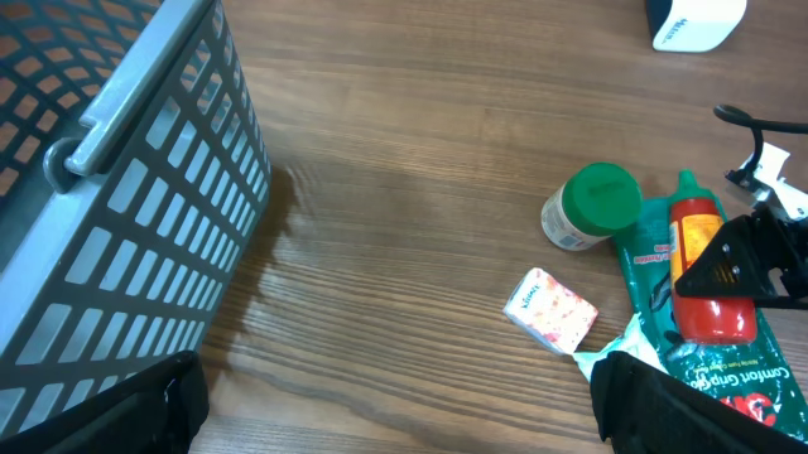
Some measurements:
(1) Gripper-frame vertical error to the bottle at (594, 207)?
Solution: down: 7.3 cm
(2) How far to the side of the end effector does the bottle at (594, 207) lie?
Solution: right: 17.0 cm
